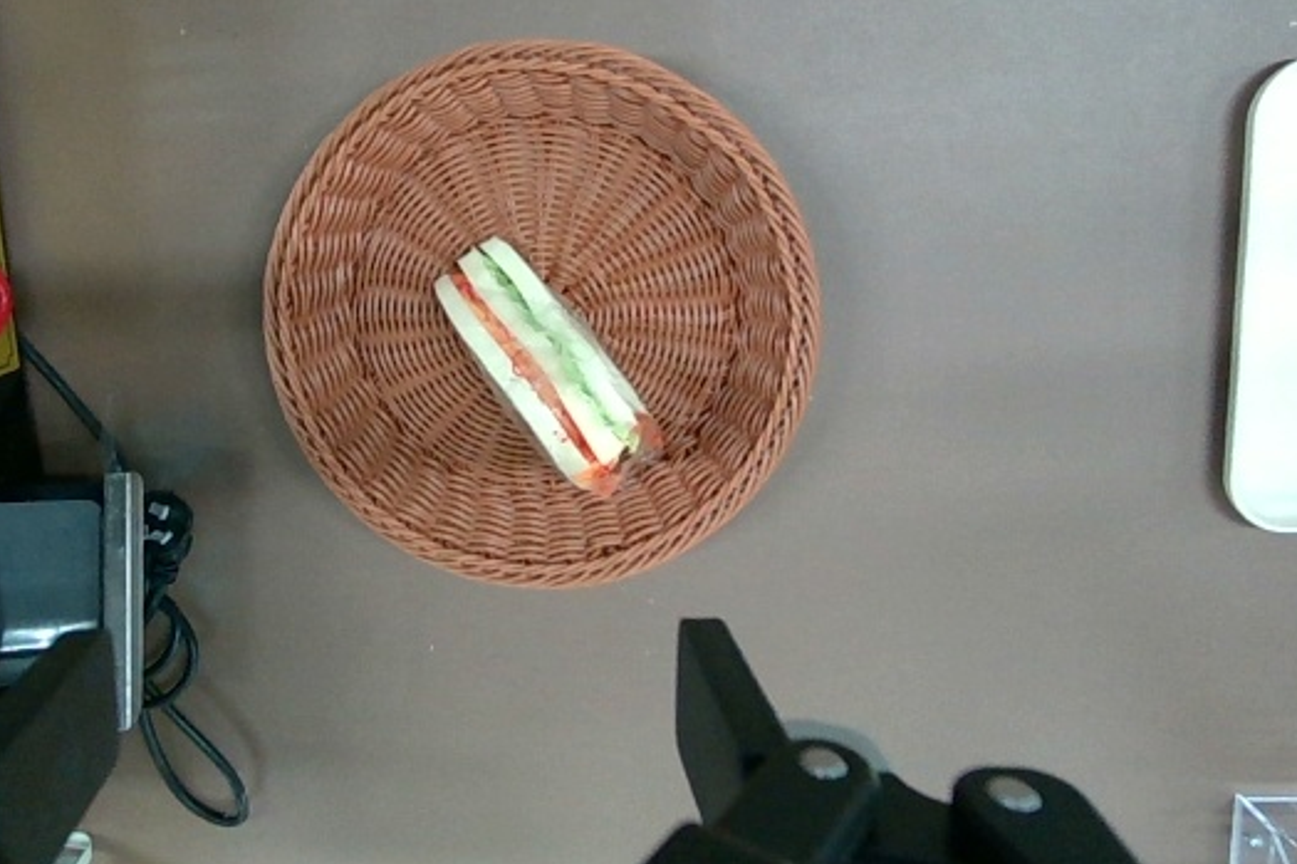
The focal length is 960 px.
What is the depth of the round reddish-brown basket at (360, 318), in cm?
50.5
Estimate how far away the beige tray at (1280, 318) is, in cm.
53.9
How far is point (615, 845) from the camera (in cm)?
61.6
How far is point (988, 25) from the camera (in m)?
0.515
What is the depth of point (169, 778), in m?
0.624
